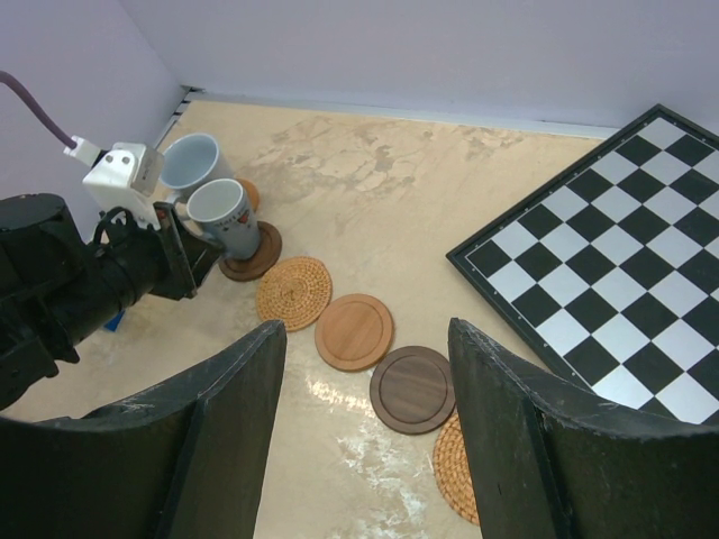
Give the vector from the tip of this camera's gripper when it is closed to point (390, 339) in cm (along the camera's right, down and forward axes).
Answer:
(2.5, 5.0, 32.4)

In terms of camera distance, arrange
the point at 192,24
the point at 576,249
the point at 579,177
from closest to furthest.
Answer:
1. the point at 576,249
2. the point at 579,177
3. the point at 192,24

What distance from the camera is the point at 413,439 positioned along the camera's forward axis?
0.428 metres

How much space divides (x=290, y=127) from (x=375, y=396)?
0.439 metres

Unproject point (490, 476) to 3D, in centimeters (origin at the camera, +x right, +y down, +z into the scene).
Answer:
(2.7, 4.5, 9.8)

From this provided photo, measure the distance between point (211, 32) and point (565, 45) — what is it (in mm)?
509

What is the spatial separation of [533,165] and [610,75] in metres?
0.128

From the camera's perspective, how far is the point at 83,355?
0.571 m

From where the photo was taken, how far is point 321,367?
0.485 m

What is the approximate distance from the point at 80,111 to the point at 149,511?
78.2cm

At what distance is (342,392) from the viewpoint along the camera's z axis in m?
0.466

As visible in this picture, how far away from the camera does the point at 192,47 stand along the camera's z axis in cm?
71.9

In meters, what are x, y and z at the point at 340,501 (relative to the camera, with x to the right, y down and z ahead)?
(-0.026, 0.214, 0.418)

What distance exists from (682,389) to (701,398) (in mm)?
14

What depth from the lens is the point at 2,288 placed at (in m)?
0.299

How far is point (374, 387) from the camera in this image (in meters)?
0.454

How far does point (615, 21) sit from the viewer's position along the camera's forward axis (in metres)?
0.452

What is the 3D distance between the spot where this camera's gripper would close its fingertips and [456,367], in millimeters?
33

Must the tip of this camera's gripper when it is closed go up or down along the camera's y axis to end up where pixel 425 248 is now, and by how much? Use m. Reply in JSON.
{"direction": "up", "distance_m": 0.050}

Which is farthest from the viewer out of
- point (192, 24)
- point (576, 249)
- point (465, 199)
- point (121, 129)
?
point (121, 129)

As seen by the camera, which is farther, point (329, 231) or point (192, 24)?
point (192, 24)

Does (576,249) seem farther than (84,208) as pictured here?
No

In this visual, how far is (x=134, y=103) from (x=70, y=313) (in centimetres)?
54.1

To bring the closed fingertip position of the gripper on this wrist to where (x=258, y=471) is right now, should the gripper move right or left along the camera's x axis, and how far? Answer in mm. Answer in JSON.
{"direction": "left", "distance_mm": 27}

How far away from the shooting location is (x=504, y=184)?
0.537 metres

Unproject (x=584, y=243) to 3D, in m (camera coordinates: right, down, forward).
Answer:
(0.224, -0.034, 0.456)
